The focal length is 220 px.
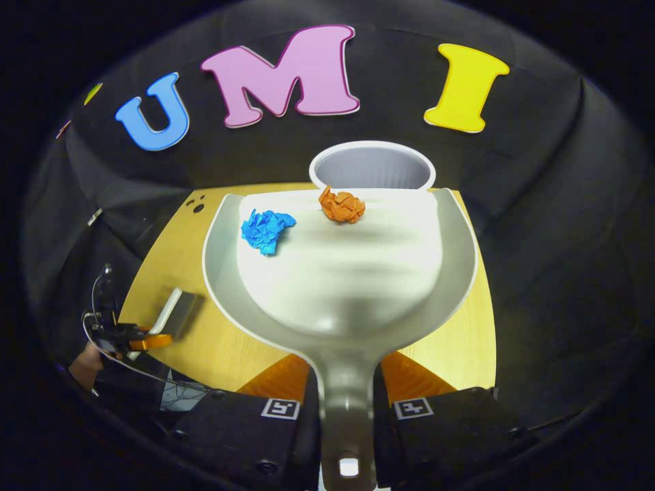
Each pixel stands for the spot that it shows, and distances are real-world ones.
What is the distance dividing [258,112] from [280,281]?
47.2 centimetres

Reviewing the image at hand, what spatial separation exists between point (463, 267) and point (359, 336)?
0.089 m

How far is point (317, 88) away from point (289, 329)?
47.8cm

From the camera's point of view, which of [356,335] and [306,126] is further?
[306,126]

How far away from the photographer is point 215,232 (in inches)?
6.15

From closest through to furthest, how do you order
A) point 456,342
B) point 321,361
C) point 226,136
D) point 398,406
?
point 398,406 < point 321,361 < point 456,342 < point 226,136

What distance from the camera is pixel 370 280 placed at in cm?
15.6

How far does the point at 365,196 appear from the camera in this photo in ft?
0.588

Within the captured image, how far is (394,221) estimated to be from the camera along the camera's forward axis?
0.561ft

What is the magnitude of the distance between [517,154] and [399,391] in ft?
2.131

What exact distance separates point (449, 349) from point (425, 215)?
346 mm

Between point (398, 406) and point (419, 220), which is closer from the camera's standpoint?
point (398, 406)

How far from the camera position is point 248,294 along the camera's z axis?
0.514ft

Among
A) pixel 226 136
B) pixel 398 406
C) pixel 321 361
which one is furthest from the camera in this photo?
pixel 226 136

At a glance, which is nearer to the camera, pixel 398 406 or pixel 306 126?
pixel 398 406

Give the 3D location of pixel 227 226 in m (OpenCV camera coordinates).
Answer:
(-0.084, -0.019, 0.169)

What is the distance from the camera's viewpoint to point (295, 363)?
0.367 ft

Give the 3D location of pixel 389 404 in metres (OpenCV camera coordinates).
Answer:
(0.025, 0.078, 0.067)

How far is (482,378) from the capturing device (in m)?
0.277

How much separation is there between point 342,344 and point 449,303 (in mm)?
74

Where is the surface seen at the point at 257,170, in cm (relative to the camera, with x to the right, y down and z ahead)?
(-22.0, -26.4, 61.7)

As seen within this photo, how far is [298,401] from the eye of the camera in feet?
0.241

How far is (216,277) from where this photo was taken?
14.0cm
